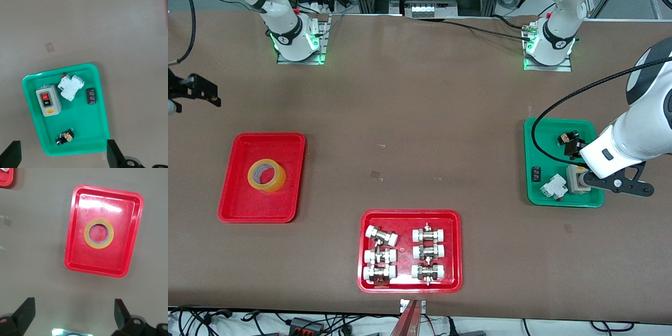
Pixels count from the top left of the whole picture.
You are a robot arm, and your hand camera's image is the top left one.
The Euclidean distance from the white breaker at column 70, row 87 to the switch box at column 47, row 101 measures 8.9 centimetres.
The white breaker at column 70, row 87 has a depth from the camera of 46.8 centimetres.
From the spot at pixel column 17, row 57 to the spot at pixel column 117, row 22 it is 34.4 centimetres.
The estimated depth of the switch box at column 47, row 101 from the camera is 46.8 centimetres.
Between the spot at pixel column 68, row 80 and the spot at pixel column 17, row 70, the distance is 19.2 centimetres.
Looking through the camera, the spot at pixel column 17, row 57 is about 48.7 centimetres away.
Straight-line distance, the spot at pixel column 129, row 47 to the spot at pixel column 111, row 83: 12.8 centimetres.
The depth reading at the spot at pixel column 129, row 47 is 46.1 centimetres.
